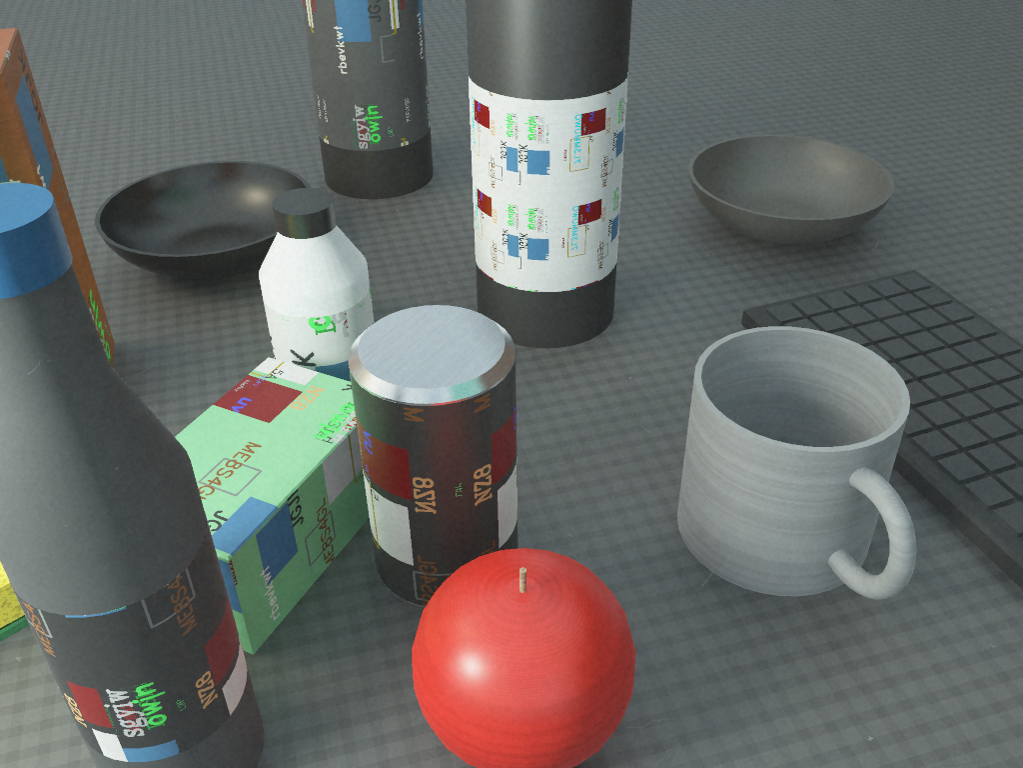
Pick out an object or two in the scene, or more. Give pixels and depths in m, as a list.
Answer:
- bottle [108,528]: 0.275 m
- mug [791,491]: 0.402 m

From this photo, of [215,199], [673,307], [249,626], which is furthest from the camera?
[215,199]

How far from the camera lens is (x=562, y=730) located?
32.9cm

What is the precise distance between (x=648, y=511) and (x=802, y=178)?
0.384 m

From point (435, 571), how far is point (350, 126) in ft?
1.393

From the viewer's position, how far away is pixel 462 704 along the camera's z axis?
1.085 feet

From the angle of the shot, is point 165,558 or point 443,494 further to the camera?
point 443,494

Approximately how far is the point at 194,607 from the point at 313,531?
0.125 m

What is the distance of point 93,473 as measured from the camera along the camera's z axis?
270 millimetres

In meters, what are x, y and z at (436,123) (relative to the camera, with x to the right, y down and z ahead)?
(-0.068, -0.236, 0.886)

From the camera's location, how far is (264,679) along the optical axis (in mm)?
406

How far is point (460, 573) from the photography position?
0.361 m

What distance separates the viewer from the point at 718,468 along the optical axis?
0.418 meters

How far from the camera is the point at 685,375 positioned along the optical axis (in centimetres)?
57.3

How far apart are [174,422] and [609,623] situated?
304 millimetres

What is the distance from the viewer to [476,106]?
20.93 inches

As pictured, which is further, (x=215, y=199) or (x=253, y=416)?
(x=215, y=199)

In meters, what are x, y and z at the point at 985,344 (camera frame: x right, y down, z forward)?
(0.274, -0.023, 0.565)
